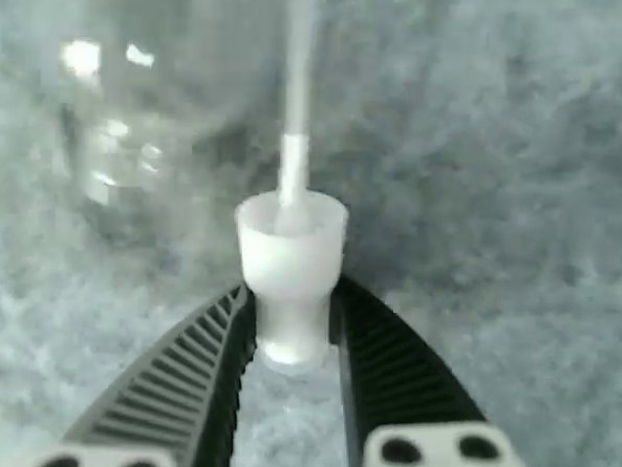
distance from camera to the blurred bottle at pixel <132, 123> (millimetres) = 111
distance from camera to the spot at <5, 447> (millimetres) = 150
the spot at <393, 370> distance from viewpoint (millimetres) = 94
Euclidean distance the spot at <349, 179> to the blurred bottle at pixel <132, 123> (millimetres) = 52
